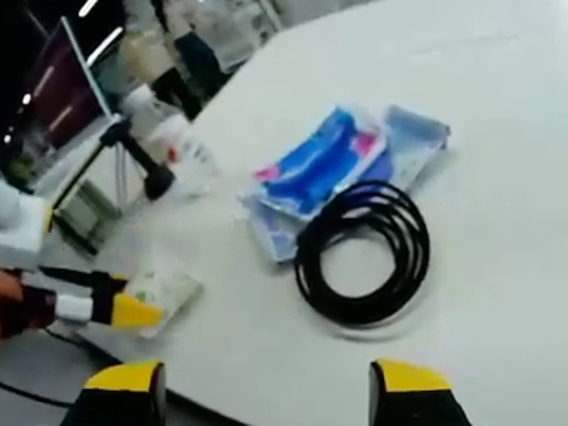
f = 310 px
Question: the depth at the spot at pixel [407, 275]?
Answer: 8.1 inches.

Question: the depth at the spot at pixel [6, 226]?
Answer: 7.2 inches.

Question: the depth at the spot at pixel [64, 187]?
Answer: 16.7 inches.

